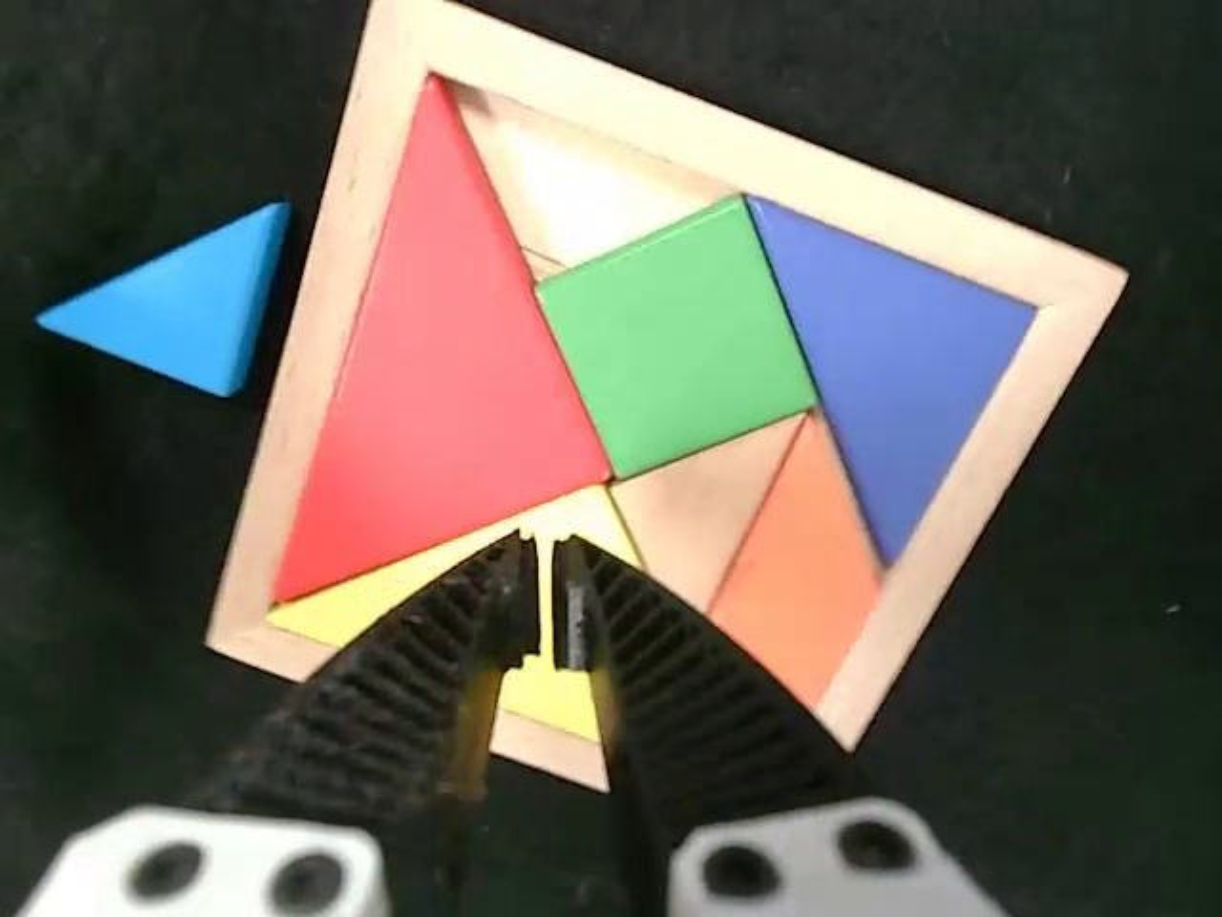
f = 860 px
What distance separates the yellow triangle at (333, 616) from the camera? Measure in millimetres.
161 millimetres.

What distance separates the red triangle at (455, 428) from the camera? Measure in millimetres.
147 millimetres.

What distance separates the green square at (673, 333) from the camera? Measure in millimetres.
142 millimetres.

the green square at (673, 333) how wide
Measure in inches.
1.4 inches.

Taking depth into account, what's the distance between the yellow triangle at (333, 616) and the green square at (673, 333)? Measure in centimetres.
8.2 centimetres.

